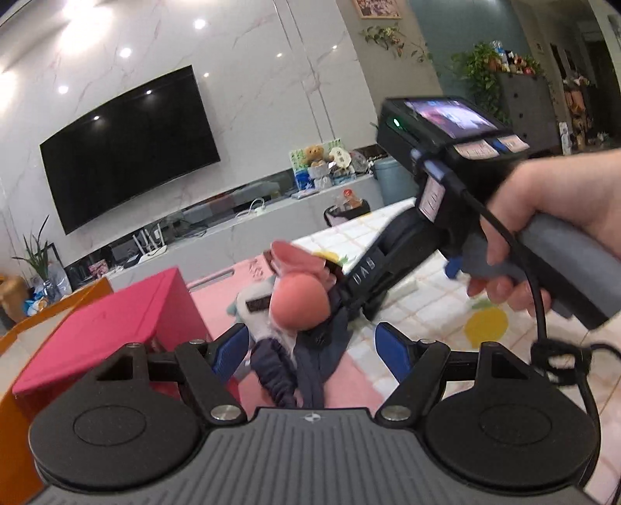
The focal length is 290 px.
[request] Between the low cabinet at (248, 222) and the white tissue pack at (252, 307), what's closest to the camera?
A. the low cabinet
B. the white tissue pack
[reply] B
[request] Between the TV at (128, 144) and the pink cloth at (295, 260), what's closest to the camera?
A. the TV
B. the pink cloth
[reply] B
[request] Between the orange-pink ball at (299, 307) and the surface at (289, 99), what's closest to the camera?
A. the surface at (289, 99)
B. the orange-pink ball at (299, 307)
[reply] B
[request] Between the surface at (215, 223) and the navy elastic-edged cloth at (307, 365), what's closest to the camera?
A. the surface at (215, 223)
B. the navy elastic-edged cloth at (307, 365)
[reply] B
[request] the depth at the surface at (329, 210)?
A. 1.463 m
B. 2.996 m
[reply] A
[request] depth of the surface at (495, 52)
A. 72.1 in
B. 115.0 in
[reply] A
